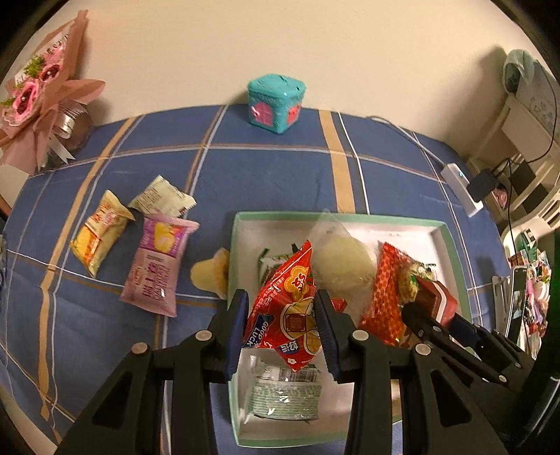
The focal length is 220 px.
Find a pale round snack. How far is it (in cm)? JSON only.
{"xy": [343, 266], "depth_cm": 19.0}
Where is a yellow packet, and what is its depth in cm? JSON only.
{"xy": [102, 229], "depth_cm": 19.4}
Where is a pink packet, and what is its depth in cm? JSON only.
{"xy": [150, 285], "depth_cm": 17.9}
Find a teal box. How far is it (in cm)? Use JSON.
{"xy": [275, 95], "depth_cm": 26.8}
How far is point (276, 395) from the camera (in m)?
0.145
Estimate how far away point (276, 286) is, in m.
0.116
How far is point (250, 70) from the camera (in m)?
0.318
